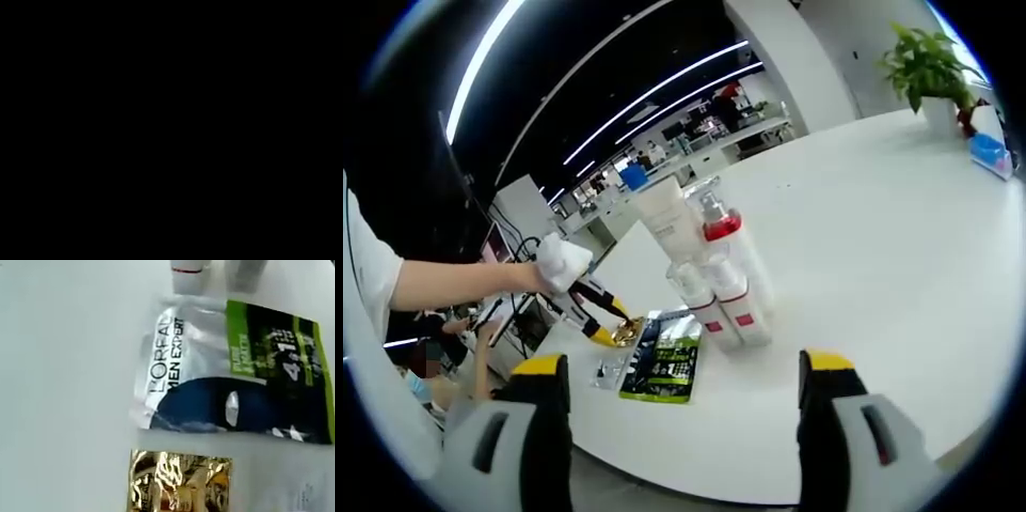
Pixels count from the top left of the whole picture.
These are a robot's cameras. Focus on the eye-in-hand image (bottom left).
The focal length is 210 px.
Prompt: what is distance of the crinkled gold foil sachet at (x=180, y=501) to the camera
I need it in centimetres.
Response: 10.9 centimetres or so.

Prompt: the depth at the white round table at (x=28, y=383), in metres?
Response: Roughly 0.153 metres from the viewpoint.

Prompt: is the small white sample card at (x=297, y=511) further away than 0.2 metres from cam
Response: no

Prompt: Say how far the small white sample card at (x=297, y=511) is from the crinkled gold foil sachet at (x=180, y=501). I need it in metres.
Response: I'd say 0.086 metres.

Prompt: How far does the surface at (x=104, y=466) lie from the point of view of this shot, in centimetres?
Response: The depth is 12.5 centimetres.

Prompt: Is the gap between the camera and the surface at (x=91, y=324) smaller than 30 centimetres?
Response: yes

